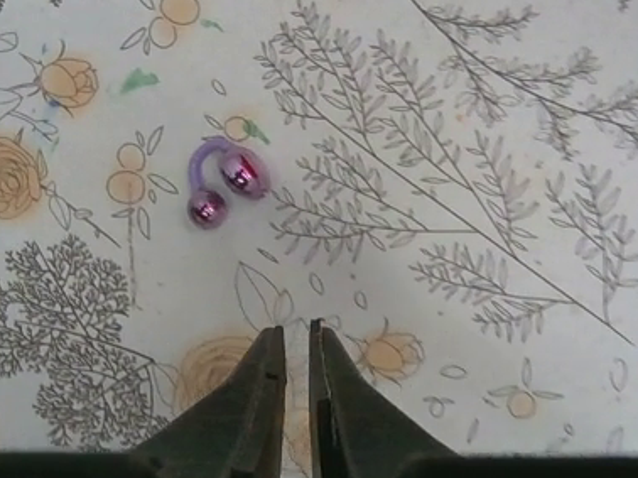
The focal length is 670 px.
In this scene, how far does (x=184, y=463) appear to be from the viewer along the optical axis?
7.7 cm

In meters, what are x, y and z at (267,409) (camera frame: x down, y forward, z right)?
(0.028, 0.107, -0.008)

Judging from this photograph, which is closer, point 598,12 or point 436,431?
point 436,431

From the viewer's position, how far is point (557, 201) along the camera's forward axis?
0.217 meters

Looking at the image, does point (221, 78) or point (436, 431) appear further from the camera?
point (221, 78)

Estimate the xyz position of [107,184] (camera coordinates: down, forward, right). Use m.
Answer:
(-0.018, 0.220, -0.071)

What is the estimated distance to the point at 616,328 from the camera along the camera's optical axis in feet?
0.724

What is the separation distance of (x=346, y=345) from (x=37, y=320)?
106mm

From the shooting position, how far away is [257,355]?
0.131 metres

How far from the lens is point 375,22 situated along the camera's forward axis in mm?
213

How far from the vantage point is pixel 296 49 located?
21.5 centimetres

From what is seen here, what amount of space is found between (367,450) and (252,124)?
0.499ft

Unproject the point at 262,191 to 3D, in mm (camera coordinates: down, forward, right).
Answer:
(-15, 219, -19)

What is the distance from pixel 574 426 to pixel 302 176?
12.5 centimetres

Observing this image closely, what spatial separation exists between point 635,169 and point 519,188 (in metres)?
0.038

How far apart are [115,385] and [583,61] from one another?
0.617ft

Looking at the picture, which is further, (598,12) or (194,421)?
(598,12)

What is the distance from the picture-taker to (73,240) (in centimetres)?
22.2

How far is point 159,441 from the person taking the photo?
3.43 inches

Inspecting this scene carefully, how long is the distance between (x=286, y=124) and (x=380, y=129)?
0.031 meters

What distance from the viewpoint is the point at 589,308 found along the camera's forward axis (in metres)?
0.220
